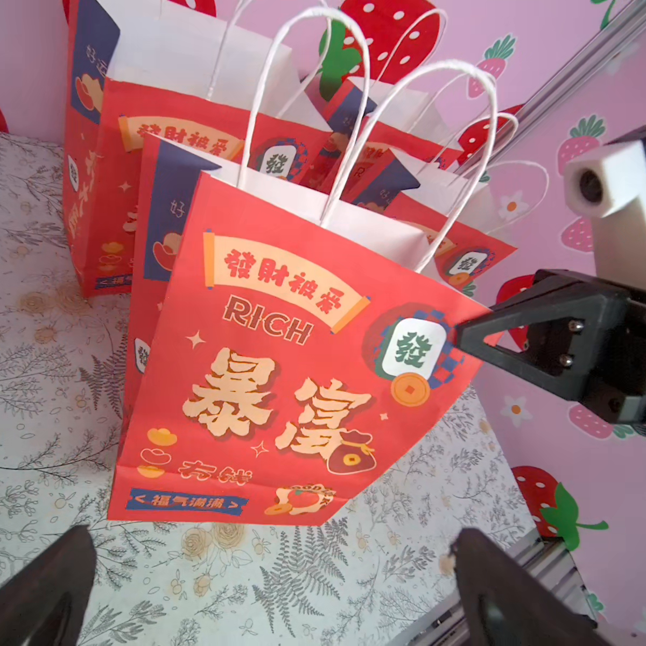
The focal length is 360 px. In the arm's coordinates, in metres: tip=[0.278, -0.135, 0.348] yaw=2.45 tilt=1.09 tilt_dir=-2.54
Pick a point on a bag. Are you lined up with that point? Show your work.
Bag: at (285, 392)
Going straight down, the gripper lands at: (123, 563)
Offset right in the image ≈ 0.053 m
Offset up in the image ≈ 0.088 m
Image right, in the arm's axes = (cos(yaw), sin(yaw)) = (cos(2.45), sin(2.45)) = (-0.770, 0.638)
Image up, in the arm's axes = (-sin(yaw), cos(yaw)) = (-0.638, -0.770)
Move = offset right × image right + offset up × image up = 0.053 × (-0.770, 0.638) + 0.088 × (-0.638, -0.770) = (-0.097, -0.034) m
Target = tip + move = (0.278, -0.135) + (-0.097, -0.034) = (0.181, -0.169) m
Length of the move = √((-0.097)² + (-0.034)²) = 0.103 m
Lined up (within 0.02 m)? 0.103 ≥ 0.02, so no
